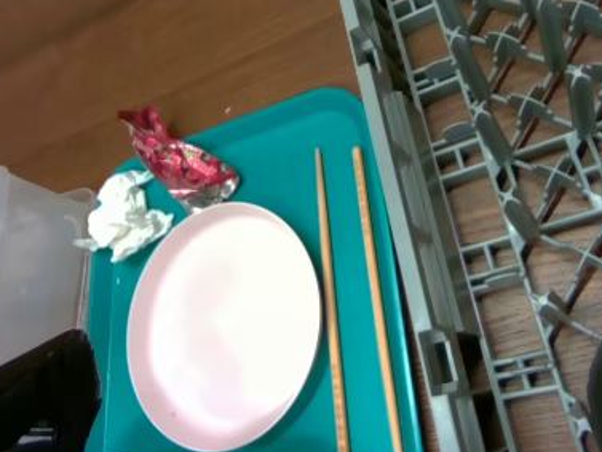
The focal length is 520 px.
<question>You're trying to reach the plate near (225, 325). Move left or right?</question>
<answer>left</answer>
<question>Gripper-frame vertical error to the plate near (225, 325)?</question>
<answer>down: 8.5 inches</answer>
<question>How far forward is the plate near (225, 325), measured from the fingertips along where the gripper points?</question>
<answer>around 10.1 inches</answer>
